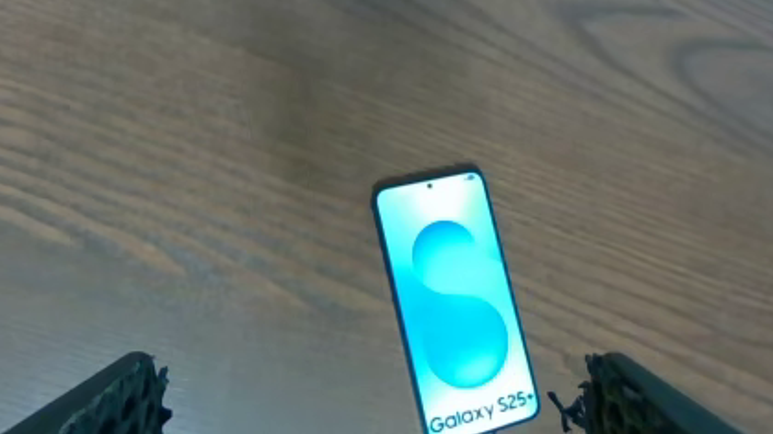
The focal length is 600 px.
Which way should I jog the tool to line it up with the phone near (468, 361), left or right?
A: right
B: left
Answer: A
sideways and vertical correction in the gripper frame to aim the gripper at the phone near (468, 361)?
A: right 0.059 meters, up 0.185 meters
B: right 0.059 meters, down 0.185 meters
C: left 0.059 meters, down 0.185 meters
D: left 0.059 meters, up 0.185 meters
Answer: B
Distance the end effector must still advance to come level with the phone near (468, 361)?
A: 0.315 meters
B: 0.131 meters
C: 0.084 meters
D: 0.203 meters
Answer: D
